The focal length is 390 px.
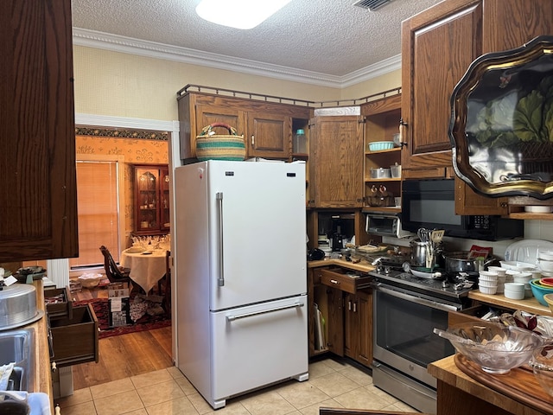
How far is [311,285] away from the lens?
3.29 meters

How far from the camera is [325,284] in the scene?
128 inches

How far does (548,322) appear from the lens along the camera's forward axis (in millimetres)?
1294

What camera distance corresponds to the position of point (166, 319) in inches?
184

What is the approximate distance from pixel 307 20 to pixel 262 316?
210cm

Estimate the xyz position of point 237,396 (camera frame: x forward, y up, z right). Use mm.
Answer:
(2842, -1374, -286)

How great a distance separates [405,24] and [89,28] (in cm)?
217

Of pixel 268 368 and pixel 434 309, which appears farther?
pixel 268 368

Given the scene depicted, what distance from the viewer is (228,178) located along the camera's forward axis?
106 inches

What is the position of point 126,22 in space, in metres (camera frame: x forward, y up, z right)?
(2.70, 1.28, -1.04)

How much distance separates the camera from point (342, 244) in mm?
3730

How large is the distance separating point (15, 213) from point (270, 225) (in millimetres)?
2229

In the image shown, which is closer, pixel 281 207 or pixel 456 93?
pixel 456 93

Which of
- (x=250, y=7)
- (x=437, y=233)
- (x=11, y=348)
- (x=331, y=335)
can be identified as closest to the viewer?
(x=11, y=348)

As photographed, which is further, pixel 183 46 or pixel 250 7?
pixel 183 46

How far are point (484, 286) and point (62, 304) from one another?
98.8 inches

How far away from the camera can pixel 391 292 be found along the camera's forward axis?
2.69 m

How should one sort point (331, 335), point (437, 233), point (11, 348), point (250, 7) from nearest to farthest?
1. point (11, 348)
2. point (250, 7)
3. point (437, 233)
4. point (331, 335)

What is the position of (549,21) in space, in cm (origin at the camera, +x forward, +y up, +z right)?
(143, 68, 100)

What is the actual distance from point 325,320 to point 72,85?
3053mm

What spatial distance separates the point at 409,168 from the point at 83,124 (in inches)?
92.3

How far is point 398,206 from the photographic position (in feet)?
10.8

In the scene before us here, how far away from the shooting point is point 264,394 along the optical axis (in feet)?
9.47
